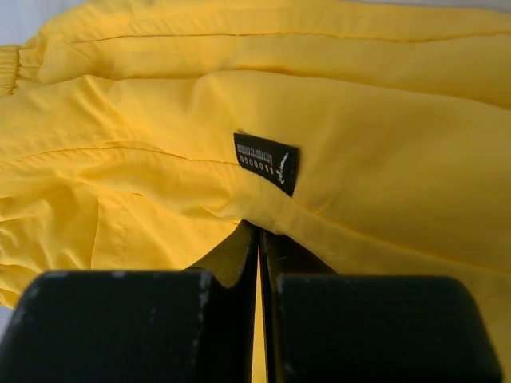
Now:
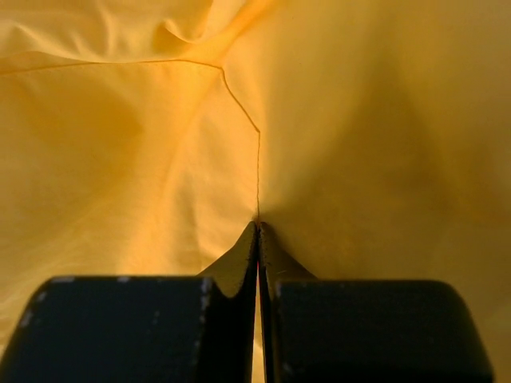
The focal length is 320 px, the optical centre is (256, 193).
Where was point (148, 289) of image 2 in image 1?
on the gripper
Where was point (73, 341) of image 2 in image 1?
on the gripper
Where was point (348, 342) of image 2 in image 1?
on the gripper
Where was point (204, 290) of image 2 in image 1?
on the gripper
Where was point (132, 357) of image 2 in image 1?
on the gripper
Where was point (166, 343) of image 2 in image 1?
on the gripper
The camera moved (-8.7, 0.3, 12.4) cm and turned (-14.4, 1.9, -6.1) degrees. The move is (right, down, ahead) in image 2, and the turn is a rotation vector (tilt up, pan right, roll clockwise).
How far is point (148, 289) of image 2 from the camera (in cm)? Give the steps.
Match in image 1: it moves with the camera, so can't triangulate
Estimated depth ≈ 3.4 cm
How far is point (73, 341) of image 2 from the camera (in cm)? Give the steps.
Match in image 1: it moves with the camera, so can't triangulate
Estimated depth ≈ 3.0 cm
